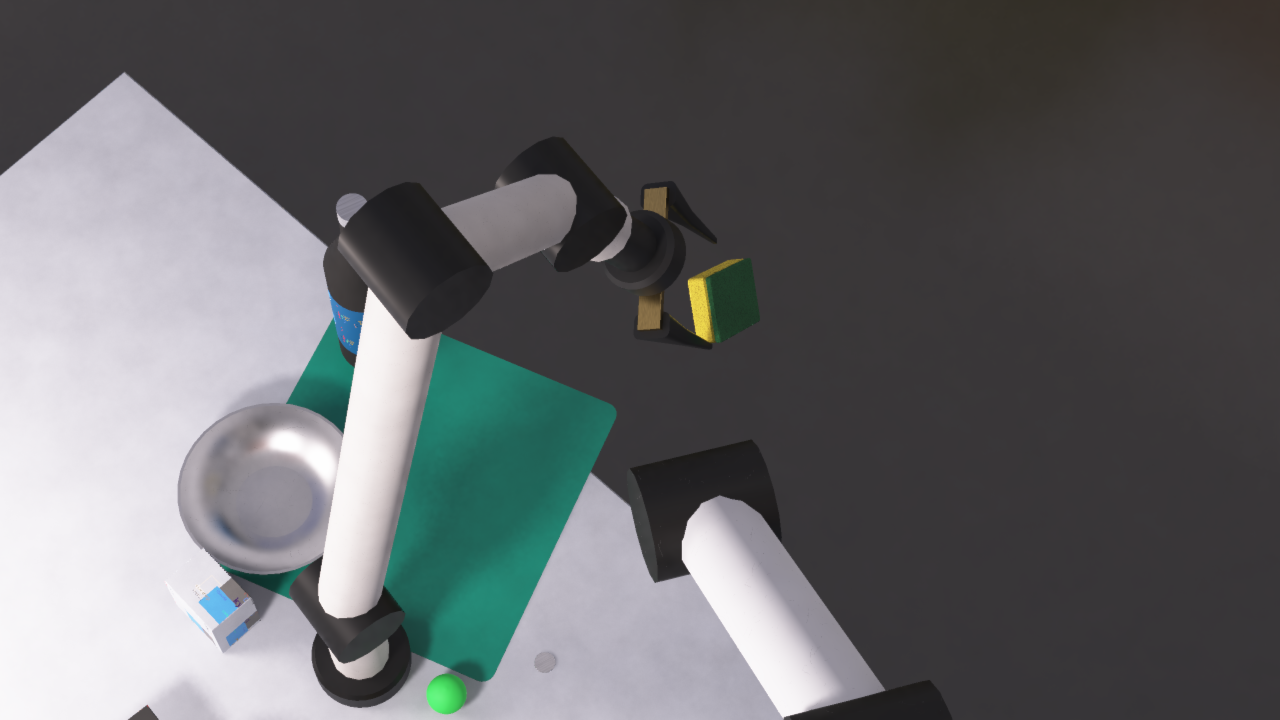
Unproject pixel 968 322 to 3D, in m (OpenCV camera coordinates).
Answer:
(0.490, -0.056, 3.114)

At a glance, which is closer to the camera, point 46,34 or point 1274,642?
point 1274,642

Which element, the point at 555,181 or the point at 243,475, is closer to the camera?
the point at 555,181

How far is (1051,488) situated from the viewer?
3011 millimetres

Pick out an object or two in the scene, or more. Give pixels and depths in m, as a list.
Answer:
- ball [446,694]: 2.045 m
- bowl [261,487]: 2.161 m

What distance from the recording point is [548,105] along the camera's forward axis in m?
3.235

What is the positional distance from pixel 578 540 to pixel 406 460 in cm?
53.4

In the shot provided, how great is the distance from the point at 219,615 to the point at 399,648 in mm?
178

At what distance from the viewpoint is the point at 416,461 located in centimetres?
218.4

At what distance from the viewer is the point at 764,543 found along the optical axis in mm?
1521

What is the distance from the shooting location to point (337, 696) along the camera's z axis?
205.0 centimetres

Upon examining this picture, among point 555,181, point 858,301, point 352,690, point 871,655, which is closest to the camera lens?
point 555,181

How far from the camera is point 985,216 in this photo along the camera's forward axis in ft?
10.461

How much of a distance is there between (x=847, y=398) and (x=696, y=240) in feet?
1.101

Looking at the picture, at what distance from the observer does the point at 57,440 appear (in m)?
2.177

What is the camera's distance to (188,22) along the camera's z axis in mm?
3267

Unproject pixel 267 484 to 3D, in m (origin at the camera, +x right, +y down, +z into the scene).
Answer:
(-0.386, 0.129, 2.162)

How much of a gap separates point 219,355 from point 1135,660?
139.6 centimetres
